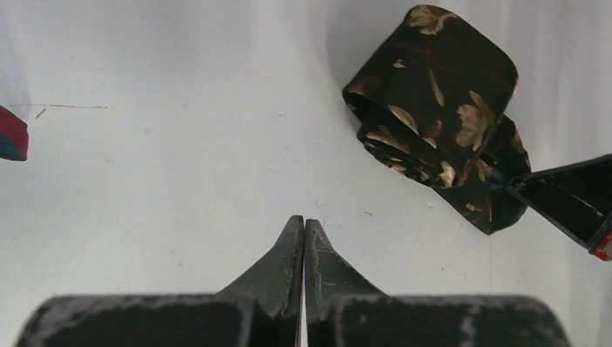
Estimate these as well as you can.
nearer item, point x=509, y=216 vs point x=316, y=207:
point x=316, y=207
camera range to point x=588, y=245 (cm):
24.1
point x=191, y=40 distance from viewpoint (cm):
20.3
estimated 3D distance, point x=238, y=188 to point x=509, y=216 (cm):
22.2
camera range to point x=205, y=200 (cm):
21.0
